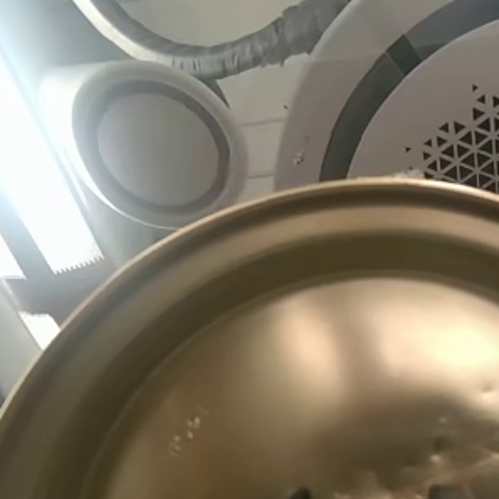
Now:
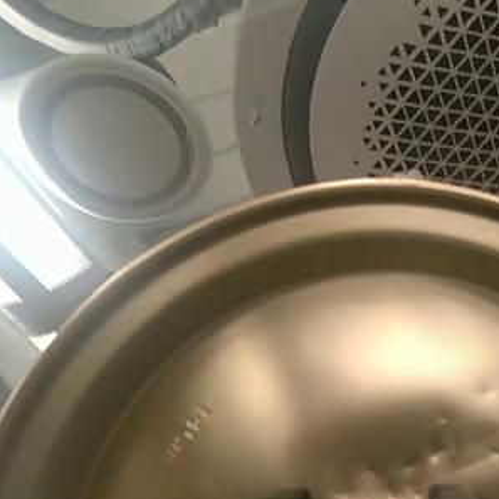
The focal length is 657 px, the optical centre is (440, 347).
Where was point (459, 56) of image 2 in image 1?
out of view
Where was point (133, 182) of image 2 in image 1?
[166, 190]
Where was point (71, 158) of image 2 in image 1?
[111, 154]
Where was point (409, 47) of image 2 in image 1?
[458, 126]
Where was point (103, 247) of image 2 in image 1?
[119, 244]
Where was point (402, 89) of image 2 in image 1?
[443, 162]
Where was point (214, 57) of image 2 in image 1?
[271, 92]
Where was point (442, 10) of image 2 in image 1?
[497, 101]
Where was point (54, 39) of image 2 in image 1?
[125, 41]
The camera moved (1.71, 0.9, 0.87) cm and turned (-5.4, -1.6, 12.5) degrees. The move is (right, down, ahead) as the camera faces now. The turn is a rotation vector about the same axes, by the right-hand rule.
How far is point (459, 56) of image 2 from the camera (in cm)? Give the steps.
Match in image 1: out of view, so can't triangulate
Depth by eye ≈ 101.0 cm
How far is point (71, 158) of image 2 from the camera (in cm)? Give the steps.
Match in image 1: (111, 154)
Lens distortion: too large to triangulate
Depth by eye ≈ 109.4 cm
